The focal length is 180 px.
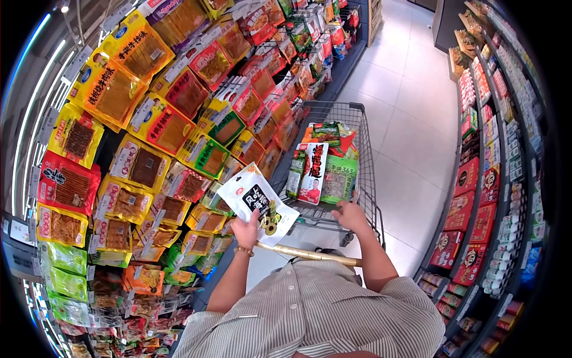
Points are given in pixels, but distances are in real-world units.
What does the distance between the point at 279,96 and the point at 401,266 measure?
1.586m

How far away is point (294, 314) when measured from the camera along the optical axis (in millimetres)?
239

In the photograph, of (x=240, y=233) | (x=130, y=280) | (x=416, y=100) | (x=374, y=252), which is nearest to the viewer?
(x=374, y=252)

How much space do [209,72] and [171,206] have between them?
72.0 cm

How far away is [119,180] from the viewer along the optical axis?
0.516 meters

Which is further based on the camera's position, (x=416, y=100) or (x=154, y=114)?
(x=416, y=100)

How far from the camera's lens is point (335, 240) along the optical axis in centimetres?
136.1

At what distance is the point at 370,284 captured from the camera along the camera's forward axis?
0.380 metres

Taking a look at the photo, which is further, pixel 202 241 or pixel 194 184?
pixel 202 241

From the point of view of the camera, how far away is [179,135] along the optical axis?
2.185 ft

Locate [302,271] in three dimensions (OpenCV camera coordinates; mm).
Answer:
(74, 246, 446)

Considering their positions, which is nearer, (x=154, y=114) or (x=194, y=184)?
(x=154, y=114)

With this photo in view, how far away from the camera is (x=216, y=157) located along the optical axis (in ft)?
3.004

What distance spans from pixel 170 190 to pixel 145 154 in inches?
7.27

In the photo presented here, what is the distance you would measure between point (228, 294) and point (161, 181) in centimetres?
57.6

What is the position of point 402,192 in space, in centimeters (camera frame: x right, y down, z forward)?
(103.7, 9.7, 122.8)

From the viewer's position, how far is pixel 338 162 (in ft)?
3.082

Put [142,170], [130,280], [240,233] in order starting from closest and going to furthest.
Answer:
[240,233], [142,170], [130,280]

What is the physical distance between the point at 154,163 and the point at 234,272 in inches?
21.61

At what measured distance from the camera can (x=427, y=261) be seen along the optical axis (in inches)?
39.43

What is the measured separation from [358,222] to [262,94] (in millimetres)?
883

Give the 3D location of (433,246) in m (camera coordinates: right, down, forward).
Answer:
(1.326, 0.559, 1.023)

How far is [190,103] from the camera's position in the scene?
27.59 inches
